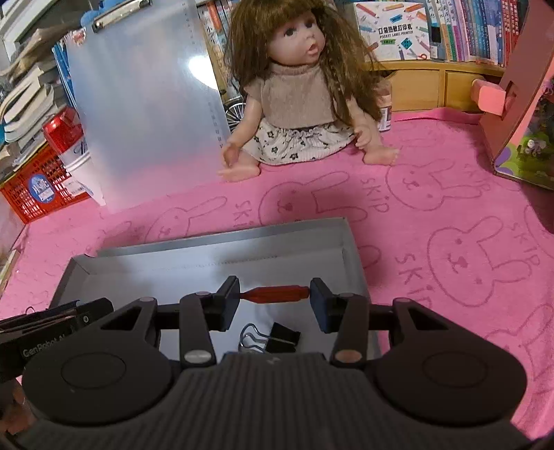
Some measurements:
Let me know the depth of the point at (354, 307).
8.3 cm
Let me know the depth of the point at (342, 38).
23.2 cm
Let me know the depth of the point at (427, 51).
28.0 cm
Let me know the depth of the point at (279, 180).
29.7 cm
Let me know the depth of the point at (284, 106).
28.9 cm
